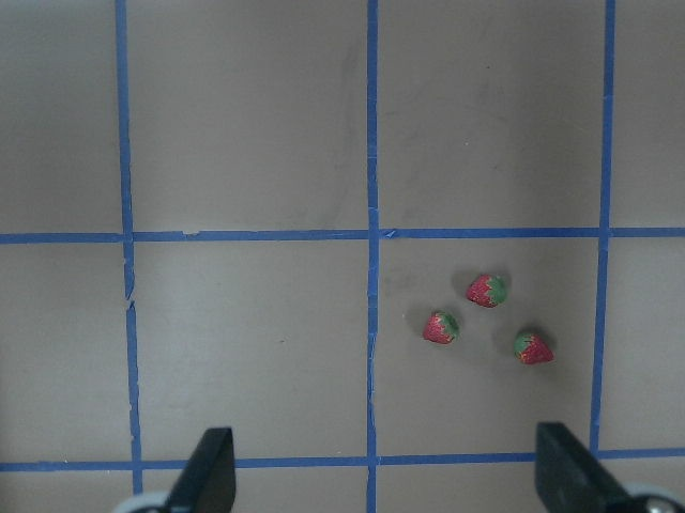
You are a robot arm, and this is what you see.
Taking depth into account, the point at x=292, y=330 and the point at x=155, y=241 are 164 mm apart.
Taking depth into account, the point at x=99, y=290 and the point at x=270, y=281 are 171 mm apart.
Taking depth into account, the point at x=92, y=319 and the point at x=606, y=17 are 595 mm apart.
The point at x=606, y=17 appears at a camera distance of 491 mm.
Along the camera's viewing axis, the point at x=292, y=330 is 508 mm out.
